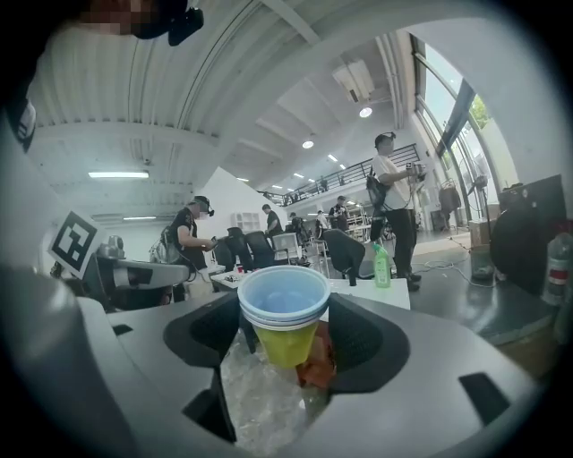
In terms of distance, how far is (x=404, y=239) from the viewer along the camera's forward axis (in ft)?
3.457

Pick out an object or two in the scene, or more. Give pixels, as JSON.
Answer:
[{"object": "cups", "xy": [285, 315]}]

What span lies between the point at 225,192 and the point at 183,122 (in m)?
2.758

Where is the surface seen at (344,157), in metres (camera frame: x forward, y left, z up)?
(5.606, -2.712, 3.212)

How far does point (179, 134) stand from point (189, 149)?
523 mm

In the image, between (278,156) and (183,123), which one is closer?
(183,123)

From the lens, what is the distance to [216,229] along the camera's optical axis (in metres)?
3.423

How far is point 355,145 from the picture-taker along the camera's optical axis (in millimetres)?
5022

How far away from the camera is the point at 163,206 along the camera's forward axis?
11.869ft

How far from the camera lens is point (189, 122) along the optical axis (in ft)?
4.363

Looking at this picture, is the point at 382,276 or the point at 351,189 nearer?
the point at 382,276

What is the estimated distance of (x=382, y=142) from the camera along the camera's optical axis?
3.862ft

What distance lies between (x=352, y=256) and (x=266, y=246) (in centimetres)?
128.4

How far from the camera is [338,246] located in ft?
3.354

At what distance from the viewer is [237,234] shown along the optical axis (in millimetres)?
2235

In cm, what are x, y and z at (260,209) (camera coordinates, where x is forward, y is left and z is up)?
(502.2, 94.2, 64.4)

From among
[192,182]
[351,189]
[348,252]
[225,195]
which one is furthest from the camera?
[351,189]

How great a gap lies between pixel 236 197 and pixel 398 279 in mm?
4521
